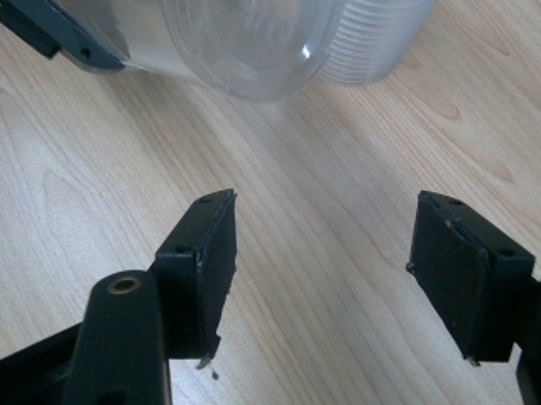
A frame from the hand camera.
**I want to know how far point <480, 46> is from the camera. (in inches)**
The camera is 9.5 in from point <480, 46>.

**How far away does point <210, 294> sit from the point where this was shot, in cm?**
7.5 cm from the camera.

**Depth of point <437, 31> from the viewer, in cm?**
Approximately 24.2 cm.

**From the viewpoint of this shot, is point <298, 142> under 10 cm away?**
no

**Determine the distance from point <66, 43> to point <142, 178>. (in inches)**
roughly 3.8 in

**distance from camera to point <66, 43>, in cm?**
11.8 cm, roughly.

